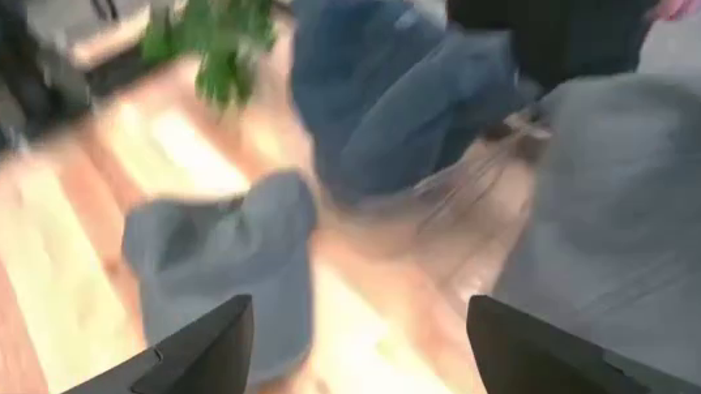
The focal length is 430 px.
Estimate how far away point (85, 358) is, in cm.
39.3
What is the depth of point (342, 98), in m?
0.34
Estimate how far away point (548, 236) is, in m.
0.24
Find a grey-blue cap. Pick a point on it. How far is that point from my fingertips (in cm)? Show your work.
Where the fingertips would meet: at (365, 310), depth: about 10.9 cm
Grey-blue cap: at (222, 266), depth: about 34.6 cm
Forward = object depth - fingertip depth = 34.6 - 10.9 = 23.7 cm
Right of the fingertips: about -9.3 cm
Down from the fingertips: about 0.5 cm
Straight-line distance = sqrt(forward^2 + right^2 + down^2) = sqrt(23.7^2 + (-9.3)^2 + 0.5^2) = 25.5 cm
